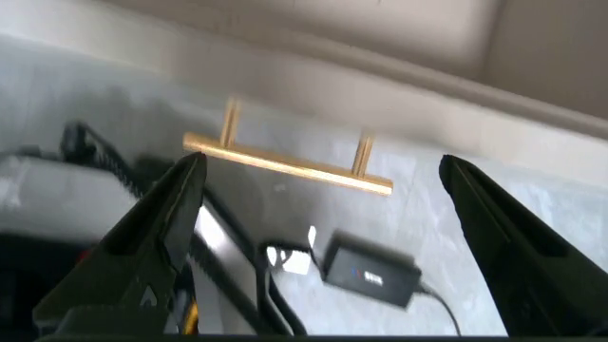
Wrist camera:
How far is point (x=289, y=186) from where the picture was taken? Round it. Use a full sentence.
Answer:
The estimated depth of point (x=289, y=186) from the camera is 0.64m.
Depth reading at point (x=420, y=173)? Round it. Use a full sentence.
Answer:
From the viewpoint of this photo, point (x=420, y=173) is 0.64m away.
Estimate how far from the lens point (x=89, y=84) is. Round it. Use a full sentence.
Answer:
Along the camera's viewing axis, point (x=89, y=84) is 0.61m out.
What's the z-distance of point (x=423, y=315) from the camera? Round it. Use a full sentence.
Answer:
Measured from the camera, point (x=423, y=315) is 0.72m away.
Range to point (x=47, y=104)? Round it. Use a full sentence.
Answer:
Point (x=47, y=104) lies at roughly 0.61m from the camera.
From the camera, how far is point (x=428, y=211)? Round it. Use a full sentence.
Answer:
The camera sees point (x=428, y=211) at a depth of 0.66m.
